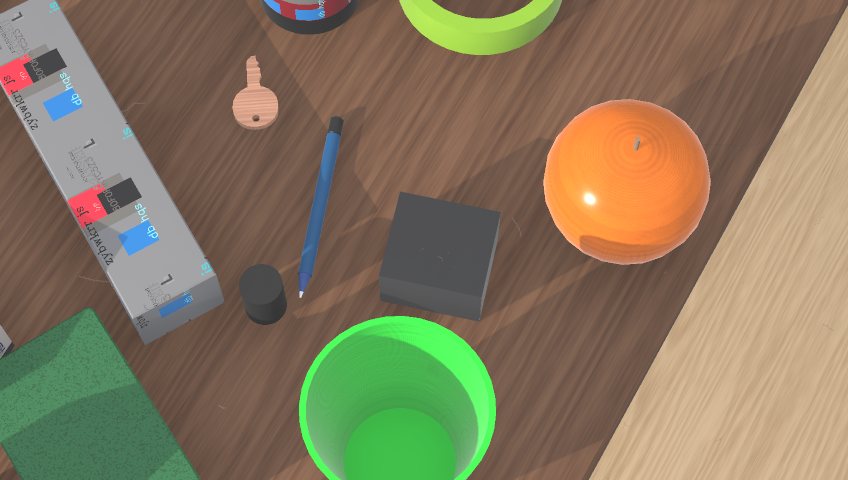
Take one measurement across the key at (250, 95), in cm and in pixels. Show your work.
True span: about 2.0 cm
Endpoints: (233, 105), (265, 88)
Span in pixels = sqrt((265 - 233)^2 + (105 - 88)^2) = 36 px
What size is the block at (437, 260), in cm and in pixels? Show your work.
True span: about 5.6 cm
Endpoints: (427, 310), (450, 202)
Span in pixels = sqrt((450 - 427)^2 + (310 - 202)^2) = 110 px
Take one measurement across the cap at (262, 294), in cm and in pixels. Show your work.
True span: about 2.1 cm
Endpoints: (242, 299), (283, 290)
Span in pixels = sqrt((283 - 242)^2 + (299 - 290)^2) = 42 px
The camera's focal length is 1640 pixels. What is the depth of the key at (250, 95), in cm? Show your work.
Depth = focal length * true span / span in pixels = 1640 * 2.0 / 36 = 91.1 cm
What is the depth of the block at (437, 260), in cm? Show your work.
Depth = focal length * true span / span in pixels = 1640 * 5.6 / 110 = 83.5 cm
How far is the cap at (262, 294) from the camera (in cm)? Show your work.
Depth = focal length * true span / span in pixels = 1640 * 2.1 / 42 = 82.0 cm
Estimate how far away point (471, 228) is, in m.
0.817
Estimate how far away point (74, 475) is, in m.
0.765
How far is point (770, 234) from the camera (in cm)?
184.2
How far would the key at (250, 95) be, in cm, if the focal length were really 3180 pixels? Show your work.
Depth = focal length * true span / span in pixels = 3180 * 2.0 / 36 = 176.7 cm
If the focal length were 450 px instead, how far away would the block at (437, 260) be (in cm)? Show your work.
Depth = focal length * true span / span in pixels = 450 * 5.6 / 110 = 22.9 cm
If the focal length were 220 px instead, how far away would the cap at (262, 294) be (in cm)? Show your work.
Depth = focal length * true span / span in pixels = 220 * 2.1 / 42 = 11.0 cm
